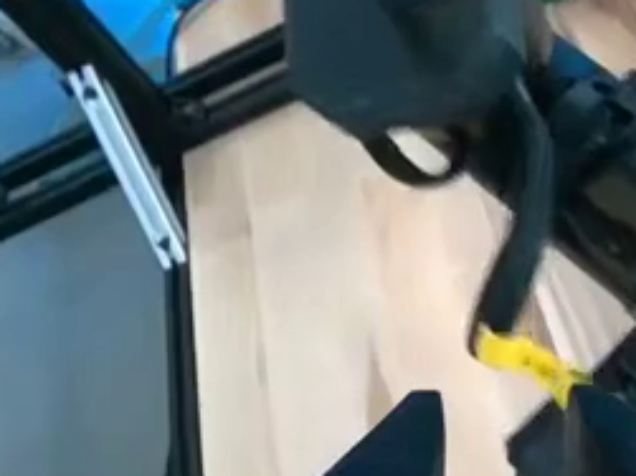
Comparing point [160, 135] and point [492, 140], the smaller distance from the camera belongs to point [492, 140].
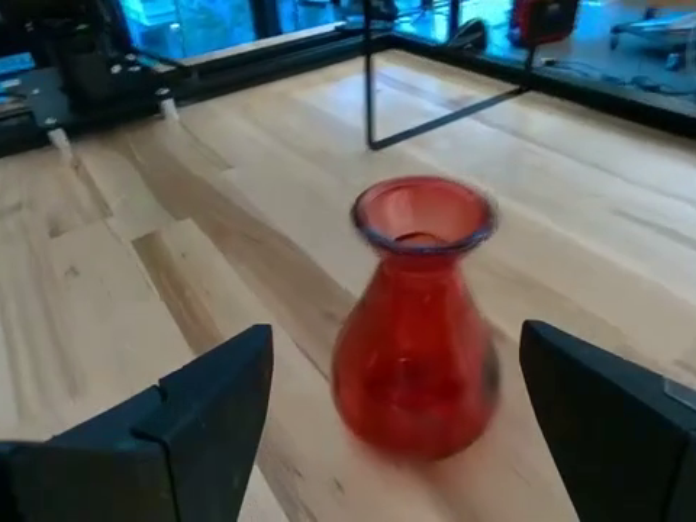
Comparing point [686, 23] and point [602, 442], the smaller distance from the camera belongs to point [602, 442].
